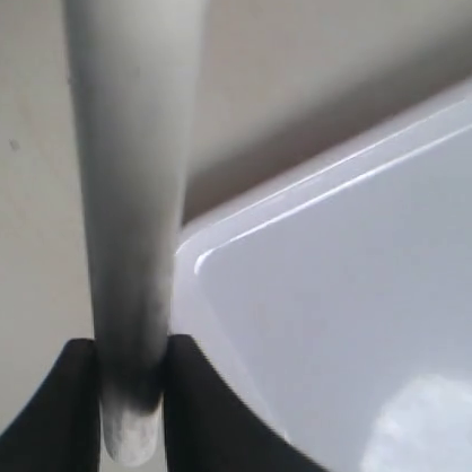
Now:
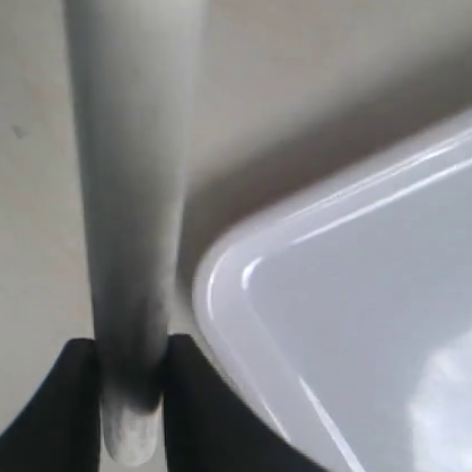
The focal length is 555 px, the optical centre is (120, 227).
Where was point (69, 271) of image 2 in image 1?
[42, 263]
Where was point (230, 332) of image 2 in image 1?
[187, 319]
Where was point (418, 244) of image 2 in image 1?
[347, 239]
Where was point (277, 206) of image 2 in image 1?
[227, 203]
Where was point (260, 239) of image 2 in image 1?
[213, 234]
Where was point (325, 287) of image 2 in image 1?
[269, 277]
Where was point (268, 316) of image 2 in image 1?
[220, 304]
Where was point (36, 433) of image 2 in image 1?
on the gripper
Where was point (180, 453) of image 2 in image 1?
on the gripper
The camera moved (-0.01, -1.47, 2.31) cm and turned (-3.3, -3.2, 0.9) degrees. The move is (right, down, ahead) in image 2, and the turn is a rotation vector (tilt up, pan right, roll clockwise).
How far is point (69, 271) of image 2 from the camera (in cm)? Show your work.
In image 1: (42, 263)
Lens distortion: small
With the camera's turn undone = (42, 263) rotated by (3.3, 3.2, -0.9) degrees = (74, 232)
Parallax in y = 232 − 271 = -39 px
Pixels from centre = 232 − 227 = 5 px
Depth = (focal length × move down − pixels from centre × move ahead) ÷ parallax = (555 × (-1.47) − 5 × 2.31) ÷ (-39) = (-815.85 − 11.55) ÷ (-39) = -827.4 ÷ (-39) = 21.2 cm
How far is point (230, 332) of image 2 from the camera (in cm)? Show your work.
In image 1: (187, 319)
Lens distortion: small
With the camera's turn undone = (187, 319) rotated by (3.3, 3.2, -0.9) degrees = (219, 286)
Parallax in y = 286 − 332 = -46 px
Pixels from centre = 286 − 227 = 59 px
Depth = (focal length × move down − pixels from centre × move ahead) ÷ parallax = (555 × (-1.47) − 59 × 2.31) ÷ (-46) = (-815.85 − 136.29) ÷ (-46) = -952.14 ÷ (-46) = 20.7 cm
